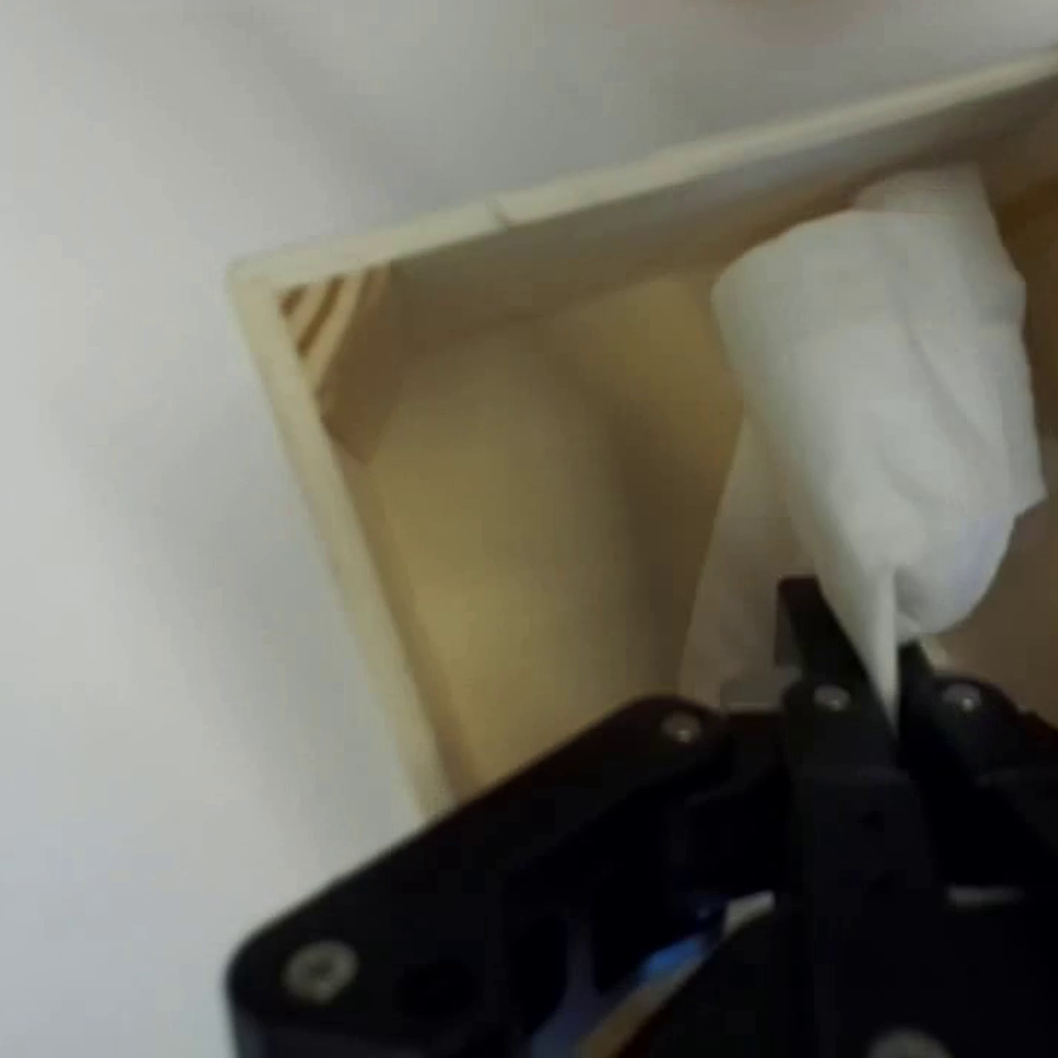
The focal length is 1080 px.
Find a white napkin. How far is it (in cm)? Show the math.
Location: (883, 396)
Opposite edges: (836, 213), (980, 602)
Apparent span = √((980 - 836)² + (602 - 213)²) = 415 px
True span ≈ 5.6 cm
Distance from the camera = focal length · true span / apparent span = 1080 · 5.6 / 415 = 14.6 cm
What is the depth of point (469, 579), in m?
0.182
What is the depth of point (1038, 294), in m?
0.200
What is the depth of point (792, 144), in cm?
14.5
